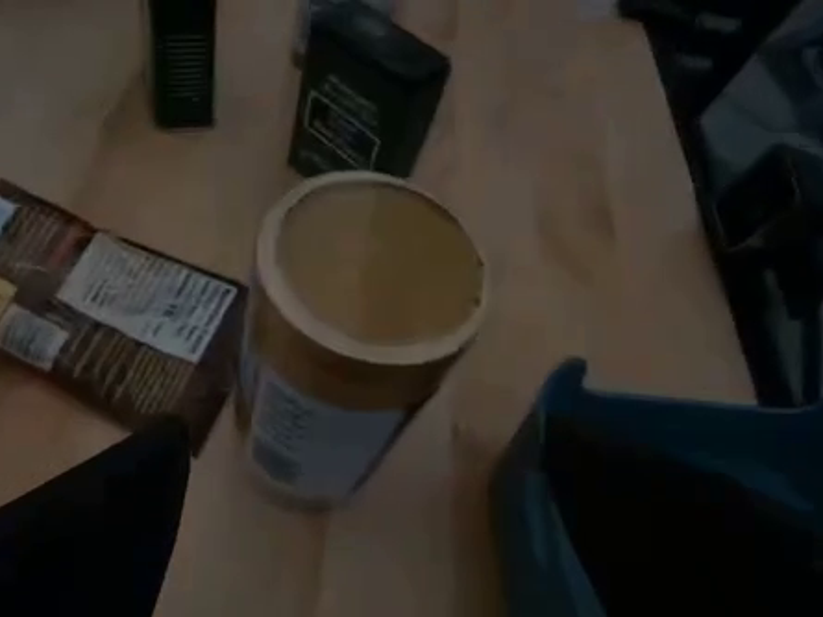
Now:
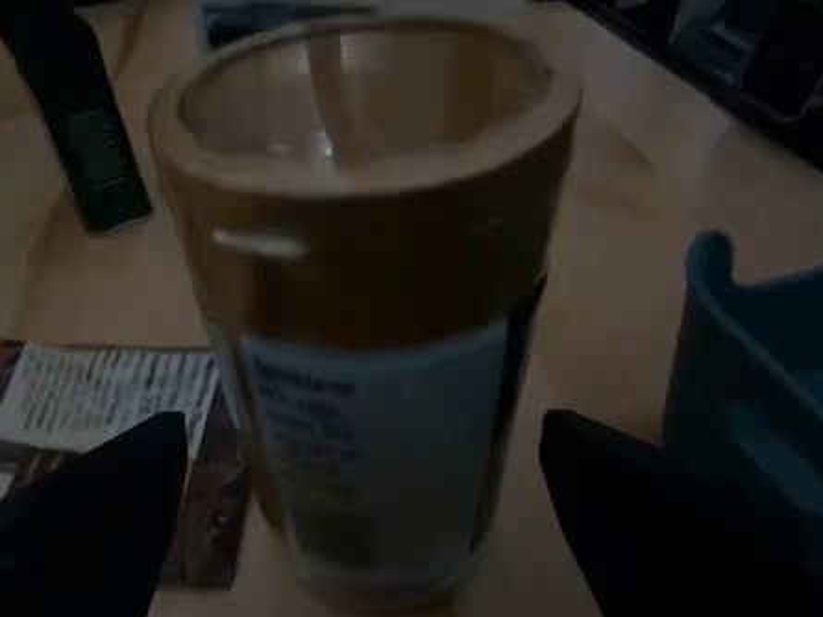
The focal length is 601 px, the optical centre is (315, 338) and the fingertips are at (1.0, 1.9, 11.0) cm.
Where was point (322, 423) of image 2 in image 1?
[291, 419]
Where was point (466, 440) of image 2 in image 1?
[364, 448]
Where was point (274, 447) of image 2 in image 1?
[259, 413]
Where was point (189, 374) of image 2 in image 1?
[209, 295]
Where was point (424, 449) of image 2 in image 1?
[339, 447]
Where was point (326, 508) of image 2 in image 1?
[275, 449]
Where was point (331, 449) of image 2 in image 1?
[292, 430]
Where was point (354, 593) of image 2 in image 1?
[273, 491]
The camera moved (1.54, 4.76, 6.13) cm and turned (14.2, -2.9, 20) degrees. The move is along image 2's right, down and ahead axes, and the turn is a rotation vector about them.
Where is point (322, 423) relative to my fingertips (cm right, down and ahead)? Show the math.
In image 1: (291, 419)
Lens distortion: small
With the camera's turn undone = (291, 419) rotated by (-14.2, 2.9, -20) degrees = (379, 574)
Disparity in y = 574 - 423 = 151 px
Pixels from centre = 574 - 338 = 236 px
Depth = (focal length * move down - pixels from centre * move ahead) / disparity = (601 * 4.76 - 236 * 6.13) / 151 = (2860.76 - 1446.68) / 151 = 1414.08 / 151 = 9.4 cm
Right of the camera = (x - centre x) * depth / focal length = (322 - 315) * 9.4 / 601 = 0.1 cm
Down from the camera = (y - centre y) * depth / focal length = (423 - 338) * 9.4 / 601 = 1.3 cm
Offset = (right, down, depth) - fingertips = (0.1, 1.3, 9.4) - (1.0, 1.9, 11.0) = (-0.9, -0.6, -1.6) cm
Would closing now pinch that exact spot? maybe
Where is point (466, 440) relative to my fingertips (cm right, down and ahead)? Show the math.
In image 1: (364, 448)
Lens distortion: small
With the camera's turn undone = (364, 448) rotated by (-14.2, 2.9, -20) degrees = (464, 579)
Disparity in y = 579 - 440 = 139 px
Pixels from centre = 579 - 338 = 241 px
Depth = (focal length * move down - pixels from centre * move ahead) / disparity = (601 * 4.76 - 241 * 6.13) / 139 = (2860.76 - 1477.33) / 139 = 1383.43 / 139 = 10.0 cm
Right of the camera = (x - centre x) * depth / focal length = (466 - 315) * 10.0 / 601 = 2.5 cm
Down from the camera = (y - centre y) * depth / focal length = (440 - 338) * 10.0 / 601 = 1.7 cm
Offset = (right, down, depth) - fingertips = (2.5, 1.7, 10.0) - (1.0, 1.9, 11.0) = (1.5, -0.2, -1.0) cm
Would closing now pinch that exact spot? yes
